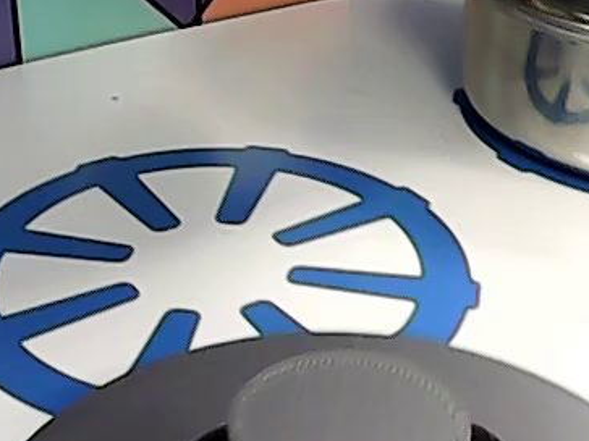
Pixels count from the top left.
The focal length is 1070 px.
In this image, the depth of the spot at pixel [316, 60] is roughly 30.7 centimetres.
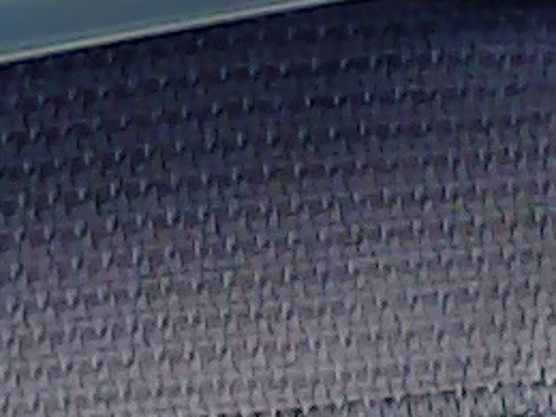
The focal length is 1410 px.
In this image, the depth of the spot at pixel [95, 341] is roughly 25.9 centimetres.
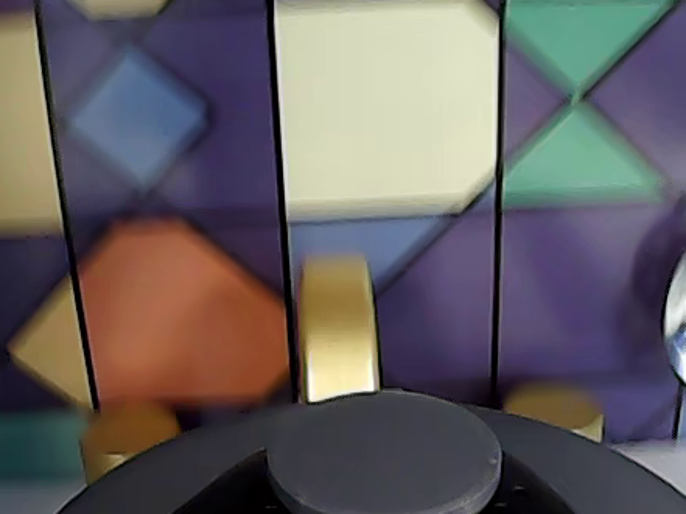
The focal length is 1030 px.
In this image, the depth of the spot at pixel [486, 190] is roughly 28.7 centimetres.
